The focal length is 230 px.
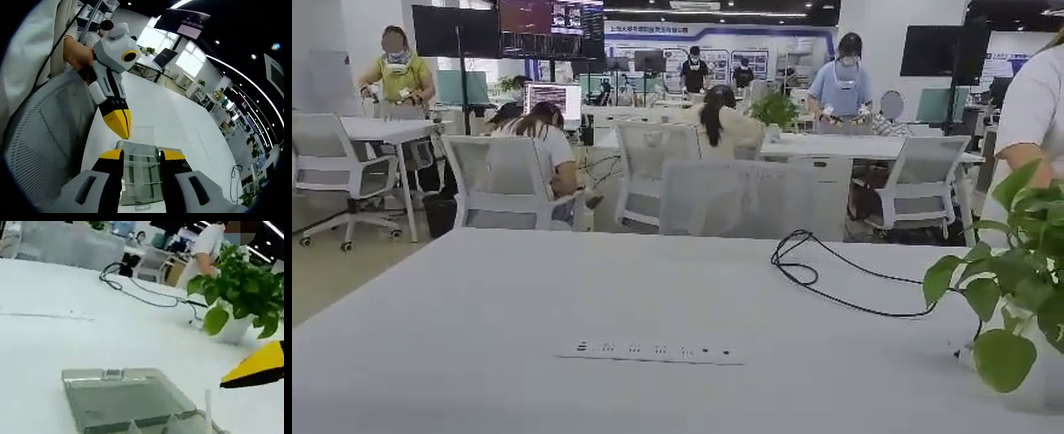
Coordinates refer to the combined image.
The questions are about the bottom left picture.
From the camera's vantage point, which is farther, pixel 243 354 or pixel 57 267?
pixel 57 267

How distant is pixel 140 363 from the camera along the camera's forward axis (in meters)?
0.445

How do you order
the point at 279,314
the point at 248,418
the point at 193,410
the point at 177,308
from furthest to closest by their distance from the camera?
1. the point at 177,308
2. the point at 279,314
3. the point at 248,418
4. the point at 193,410

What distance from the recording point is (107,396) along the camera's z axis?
0.292m

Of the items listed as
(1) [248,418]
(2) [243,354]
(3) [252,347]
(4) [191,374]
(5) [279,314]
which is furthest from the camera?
(3) [252,347]

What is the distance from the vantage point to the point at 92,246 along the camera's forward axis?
113.8cm

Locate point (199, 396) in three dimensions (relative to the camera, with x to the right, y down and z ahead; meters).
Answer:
(0.102, 0.125, 0.391)

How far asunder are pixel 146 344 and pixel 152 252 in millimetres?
2717

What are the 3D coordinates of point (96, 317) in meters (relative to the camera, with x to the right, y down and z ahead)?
(-0.120, -0.029, 0.594)

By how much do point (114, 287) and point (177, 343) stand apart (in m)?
0.426

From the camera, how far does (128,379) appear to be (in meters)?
0.341

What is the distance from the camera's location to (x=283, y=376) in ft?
0.433

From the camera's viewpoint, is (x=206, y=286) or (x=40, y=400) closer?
(x=40, y=400)

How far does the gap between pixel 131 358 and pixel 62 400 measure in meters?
0.186

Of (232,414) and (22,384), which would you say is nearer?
(22,384)

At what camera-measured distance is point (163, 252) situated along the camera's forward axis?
3.108 meters

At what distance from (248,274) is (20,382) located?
25.71 inches

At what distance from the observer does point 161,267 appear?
3.219m

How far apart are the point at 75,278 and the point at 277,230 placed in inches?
206.05

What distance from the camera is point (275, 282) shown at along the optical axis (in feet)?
2.006

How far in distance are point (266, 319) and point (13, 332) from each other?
0.677 meters

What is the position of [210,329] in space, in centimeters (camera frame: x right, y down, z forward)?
(20.9, 0.3, 68.1)

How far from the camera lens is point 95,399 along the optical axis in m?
0.278
